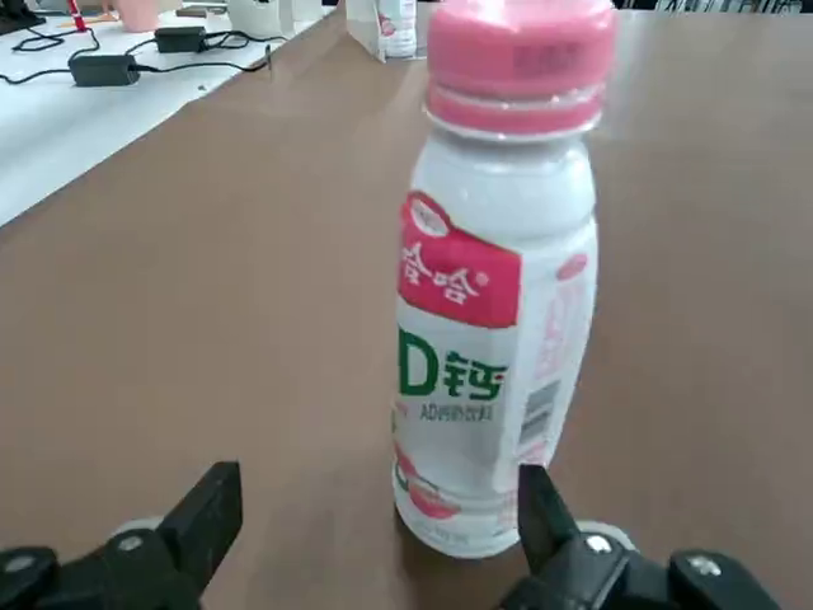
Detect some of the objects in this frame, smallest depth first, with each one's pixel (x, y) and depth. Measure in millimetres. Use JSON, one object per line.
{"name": "white bottle with pink cap", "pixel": [498, 266], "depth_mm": 117}
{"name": "black power adapter", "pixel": [100, 70], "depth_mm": 733}
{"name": "white plastic container", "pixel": [396, 18], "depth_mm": 773}
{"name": "black power adapter", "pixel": [184, 38], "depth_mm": 872}

